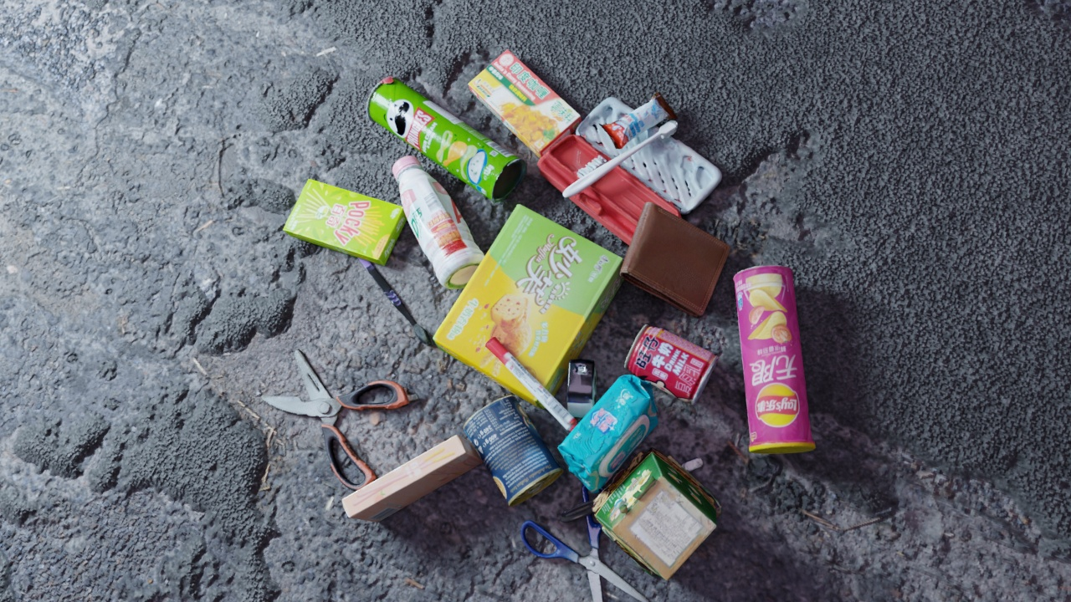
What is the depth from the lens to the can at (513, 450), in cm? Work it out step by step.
Opposite edges: (485, 406), (539, 492)
Actual span across the line of sight ≈ 12.2 cm
Span in the image = √((539 − 485)² + (492 − 406)²) = 102 px
Focal length ≈ 770 px
Distance from the camera = focal length × actual span ÷ span in the image = 770 × 12.2 ÷ 102 = 92.1 cm
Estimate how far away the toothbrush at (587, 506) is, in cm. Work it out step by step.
Opposite edges: (559, 519), (702, 460)
Actual span across the line of sight ≈ 18.1 cm
Span in the image = √((702 − 559)² + (519 − 460)²) = 155 px
Distance from the camera = focal length × actual span ÷ span in the image = 770 × 18.1 ÷ 155 = 89.9 cm
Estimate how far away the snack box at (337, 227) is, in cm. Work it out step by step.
Opposite edges: (294, 204), (397, 238)
Actual span across the line of sight ≈ 15.1 cm
Span in the image = √((397 − 294)² + (238 − 204)²) = 108 px
Distance from the camera = focal length × actual span ÷ span in the image = 770 × 15.1 ÷ 108 = 107.7 cm
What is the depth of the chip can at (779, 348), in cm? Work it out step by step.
Opposite edges: (765, 265), (782, 452)
Actual span across the line of sight ≈ 21.7 cm
Span in the image = √((782 − 765)² + (452 − 265)²) = 188 px
Distance from the camera = focal length × actual span ÷ span in the image = 770 × 21.7 ÷ 188 = 88.9 cm
